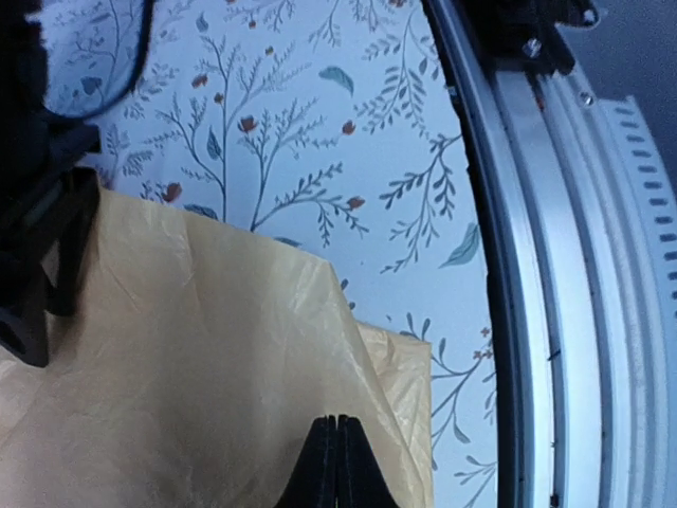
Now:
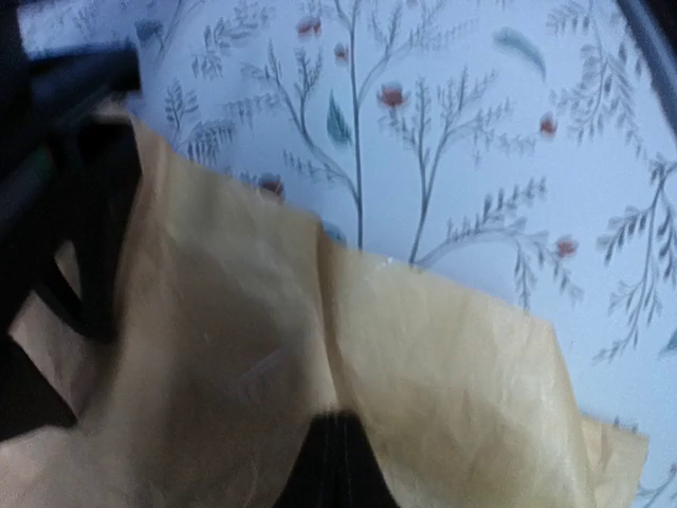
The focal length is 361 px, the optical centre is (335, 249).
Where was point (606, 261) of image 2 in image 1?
[387, 209]
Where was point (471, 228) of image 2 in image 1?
[290, 199]
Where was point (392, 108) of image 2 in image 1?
[246, 132]
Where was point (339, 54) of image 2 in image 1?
[216, 99]
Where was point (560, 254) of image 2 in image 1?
[350, 208]
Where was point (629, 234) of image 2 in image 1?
[407, 190]
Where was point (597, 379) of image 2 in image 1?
[386, 286]
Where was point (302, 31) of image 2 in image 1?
[195, 85]
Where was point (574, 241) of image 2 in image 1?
[361, 199]
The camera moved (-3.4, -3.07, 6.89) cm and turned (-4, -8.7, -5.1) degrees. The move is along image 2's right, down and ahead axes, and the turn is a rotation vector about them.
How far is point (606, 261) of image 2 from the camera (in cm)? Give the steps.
In image 1: (387, 209)
Lens distortion: too large to triangulate
Depth by eye ≈ 9.1 cm
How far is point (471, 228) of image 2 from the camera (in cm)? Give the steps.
In image 1: (290, 199)
Lens distortion: small
Corrected for the turn = (290, 199) rotated by (4, 8.7, 5.1) degrees = (351, 172)
Parallax in x = 351 - 471 = -120 px
Pixels from centre = 351 - 335 = 16 px
Depth = (focal length × move right - pixels from centre × move ahead) / parallax = (361 × (-3.4) - 16 × 6.89) / (-120) = (-1227.4 - 110.24) / (-120) = -1337.64 / (-120) = 11.1 cm
